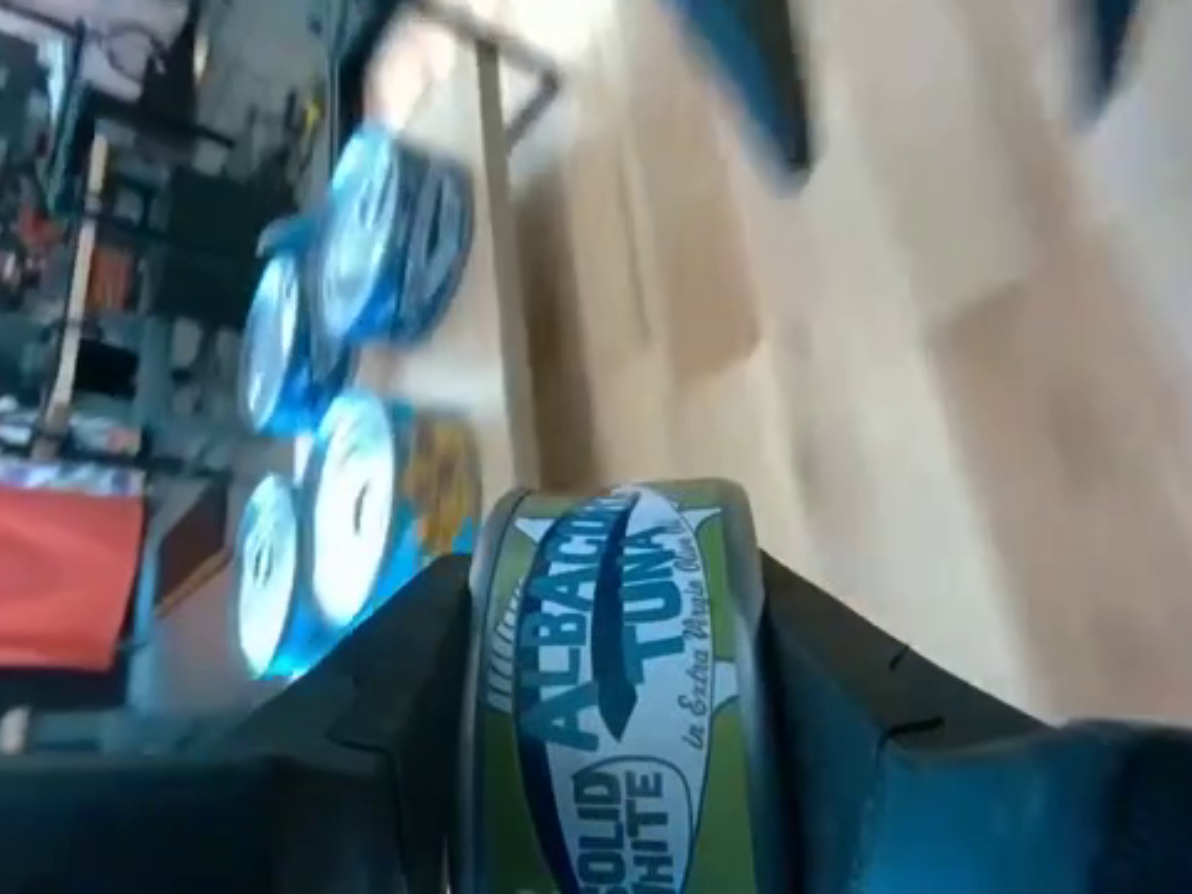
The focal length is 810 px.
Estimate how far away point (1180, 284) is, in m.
0.157
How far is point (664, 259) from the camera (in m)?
0.285
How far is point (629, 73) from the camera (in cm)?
32.1
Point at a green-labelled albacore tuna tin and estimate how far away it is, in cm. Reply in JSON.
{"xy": [619, 758], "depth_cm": 7.5}
